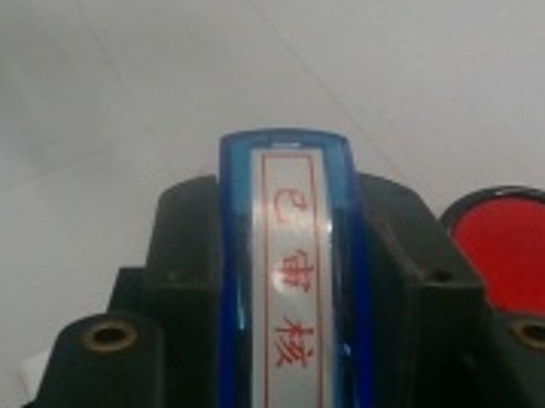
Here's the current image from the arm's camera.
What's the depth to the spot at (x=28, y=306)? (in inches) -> It's 10.8 in away.
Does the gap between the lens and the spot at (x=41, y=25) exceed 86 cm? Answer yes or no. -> No.
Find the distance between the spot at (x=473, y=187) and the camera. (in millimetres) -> Roughly 303 mm.
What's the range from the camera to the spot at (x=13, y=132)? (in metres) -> Approximately 0.339 m.
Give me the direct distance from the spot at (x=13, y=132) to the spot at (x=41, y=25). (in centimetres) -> Looks like 9.1 cm.
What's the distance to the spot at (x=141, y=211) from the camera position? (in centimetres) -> About 30.3 cm.
